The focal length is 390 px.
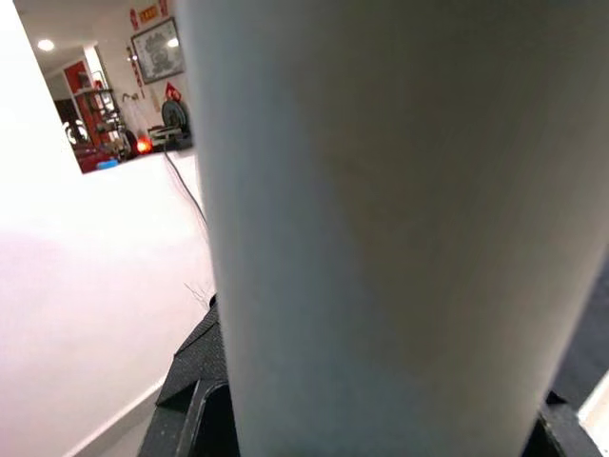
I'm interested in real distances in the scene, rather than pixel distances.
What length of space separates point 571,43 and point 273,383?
51 millimetres

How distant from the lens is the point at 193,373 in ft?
0.222

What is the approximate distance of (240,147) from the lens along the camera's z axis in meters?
0.040

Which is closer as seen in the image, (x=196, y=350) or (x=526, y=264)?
(x=526, y=264)

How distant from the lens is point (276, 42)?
0.034 metres

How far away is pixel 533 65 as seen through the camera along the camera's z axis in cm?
3.4

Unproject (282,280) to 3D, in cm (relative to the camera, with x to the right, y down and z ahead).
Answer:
(-0.3, 0.6, 4.5)

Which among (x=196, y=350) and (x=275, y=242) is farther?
(x=196, y=350)

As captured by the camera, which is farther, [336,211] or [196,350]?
[196,350]

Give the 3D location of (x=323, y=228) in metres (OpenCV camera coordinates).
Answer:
(0.002, 0.000, 0.041)

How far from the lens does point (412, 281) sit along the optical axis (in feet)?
0.139

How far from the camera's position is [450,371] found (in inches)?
1.94

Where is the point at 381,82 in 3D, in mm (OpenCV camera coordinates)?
(7, -13, 34)

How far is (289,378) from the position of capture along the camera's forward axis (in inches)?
2.05

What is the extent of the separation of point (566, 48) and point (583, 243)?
0.022m

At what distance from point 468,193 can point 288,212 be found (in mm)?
18

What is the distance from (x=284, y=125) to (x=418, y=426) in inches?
1.77

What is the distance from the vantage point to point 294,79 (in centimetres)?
3.5

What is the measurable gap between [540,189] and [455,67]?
1.6cm

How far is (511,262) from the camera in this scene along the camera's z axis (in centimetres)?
4.2
